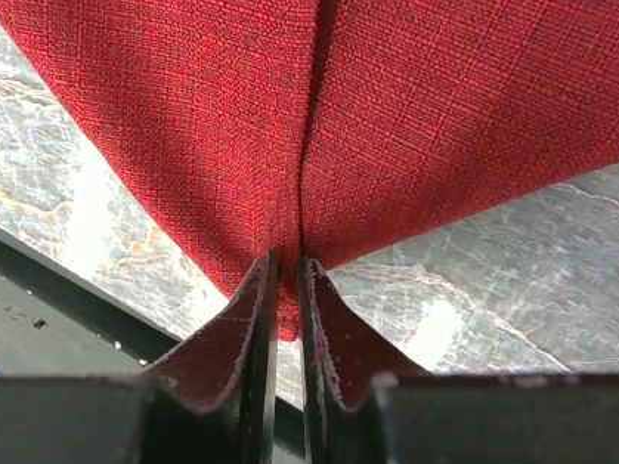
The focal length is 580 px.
> Any idea how far the cloth @ <313, 55> is from the point at <594, 260>?
~7.8 cm.
> Tell me the distance from the camera to the point at <73, 240>.
~20.0 cm.
> At what distance from the camera does the cloth @ <313, 55> appear?
~11.9 cm.
> How far off is the point at <77, 117> from whoever took this picture?
~14.6 cm.
> What's the as-the-crow-flies distance from the point at <158, 167> to the point at <77, 117>?
~2.5 cm.
